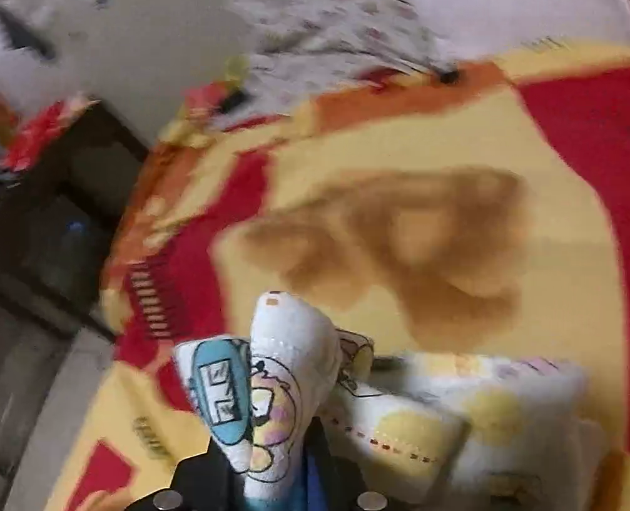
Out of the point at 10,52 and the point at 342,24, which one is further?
the point at 10,52

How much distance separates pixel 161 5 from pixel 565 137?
1.320 meters

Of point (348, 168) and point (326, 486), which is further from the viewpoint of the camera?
point (348, 168)

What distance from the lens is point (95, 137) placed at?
1.435 m

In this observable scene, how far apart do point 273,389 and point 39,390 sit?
2.326 meters

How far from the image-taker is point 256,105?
705 mm

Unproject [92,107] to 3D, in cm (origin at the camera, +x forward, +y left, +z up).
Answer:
(138.7, 92.1, 69.6)

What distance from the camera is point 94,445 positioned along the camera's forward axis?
31.4 centimetres

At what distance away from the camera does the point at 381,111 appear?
1.177ft

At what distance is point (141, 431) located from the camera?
278mm

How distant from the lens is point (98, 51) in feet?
4.023

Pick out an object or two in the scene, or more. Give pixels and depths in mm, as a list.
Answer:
- dark cabinet (45, 222): 1783 mm

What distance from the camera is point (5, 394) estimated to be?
1.515 metres

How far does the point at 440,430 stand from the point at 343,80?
0.616m

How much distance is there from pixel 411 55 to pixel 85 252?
2065mm

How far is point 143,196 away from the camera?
641 millimetres

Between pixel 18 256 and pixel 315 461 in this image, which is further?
pixel 18 256

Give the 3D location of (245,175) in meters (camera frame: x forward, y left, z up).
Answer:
(0.399, 0.071, 0.087)
